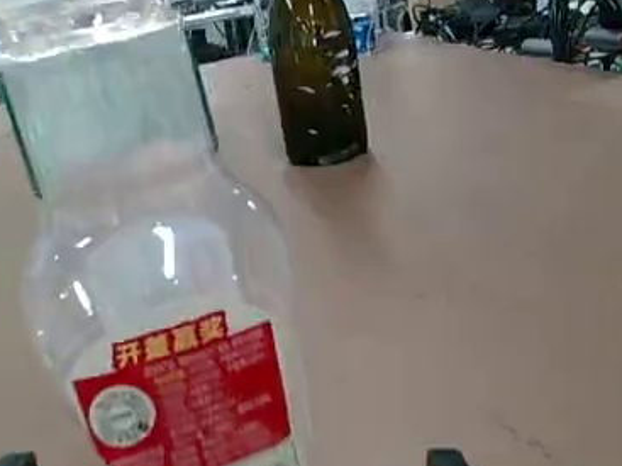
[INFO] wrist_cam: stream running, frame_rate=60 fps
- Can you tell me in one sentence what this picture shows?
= A clear bottle with a red label stands close to the camera, with a dark brown bottle behind it on a pinkish-tan surface.
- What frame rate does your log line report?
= The log reports a frame rate of 60 fps.
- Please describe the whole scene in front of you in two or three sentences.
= A clear, see-through bottle with a red label and yellow Chinese characters fills much of the left side of the view. Behind it, a dark brown bottle stands on the same pinkish-tan surface. Cables and other clutter are visible in the background along the top edge.
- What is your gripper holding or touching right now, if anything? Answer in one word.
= Nothing
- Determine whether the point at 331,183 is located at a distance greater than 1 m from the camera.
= no
